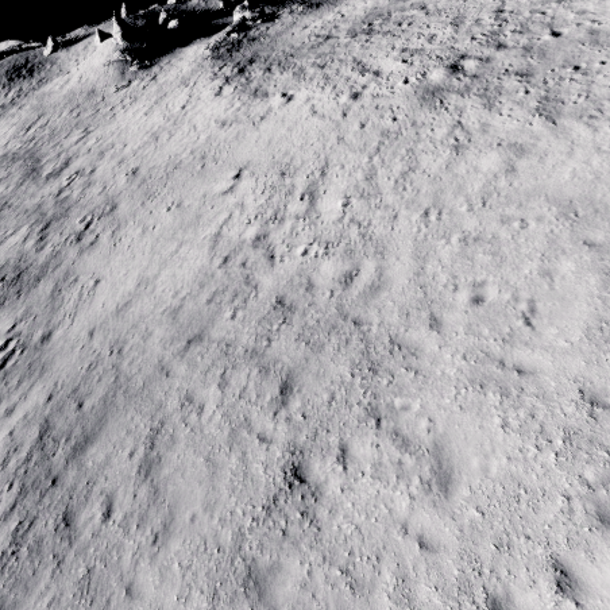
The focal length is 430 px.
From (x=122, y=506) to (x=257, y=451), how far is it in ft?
11.4

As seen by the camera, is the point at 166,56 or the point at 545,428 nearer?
the point at 545,428

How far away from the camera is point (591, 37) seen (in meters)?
18.4

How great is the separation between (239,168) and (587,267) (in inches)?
609

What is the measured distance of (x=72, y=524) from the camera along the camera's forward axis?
966cm

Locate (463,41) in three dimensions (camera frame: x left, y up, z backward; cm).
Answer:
(-767, 1305, -2275)

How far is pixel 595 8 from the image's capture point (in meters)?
19.8

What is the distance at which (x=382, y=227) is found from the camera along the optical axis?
14.8 m

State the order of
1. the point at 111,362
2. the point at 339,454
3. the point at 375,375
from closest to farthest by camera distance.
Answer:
the point at 339,454 < the point at 375,375 < the point at 111,362

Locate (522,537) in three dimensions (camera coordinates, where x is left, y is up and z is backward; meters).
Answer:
(-3.51, -3.82, -7.46)

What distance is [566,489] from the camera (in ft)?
25.6

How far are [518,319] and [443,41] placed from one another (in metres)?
19.3

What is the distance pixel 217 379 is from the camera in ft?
39.7

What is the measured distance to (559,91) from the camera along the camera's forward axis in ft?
54.7

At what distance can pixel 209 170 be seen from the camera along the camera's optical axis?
72.4 ft

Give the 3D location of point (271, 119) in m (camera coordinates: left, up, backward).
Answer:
(1.98, 10.36, -24.30)

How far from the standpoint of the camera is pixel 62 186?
87.3 feet

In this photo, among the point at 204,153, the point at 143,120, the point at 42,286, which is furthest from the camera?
the point at 143,120

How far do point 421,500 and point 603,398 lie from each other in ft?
12.7

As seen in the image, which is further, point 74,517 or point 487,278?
point 487,278

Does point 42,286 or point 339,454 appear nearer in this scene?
point 339,454

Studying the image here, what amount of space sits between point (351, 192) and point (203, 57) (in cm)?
3227

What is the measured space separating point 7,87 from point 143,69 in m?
35.7
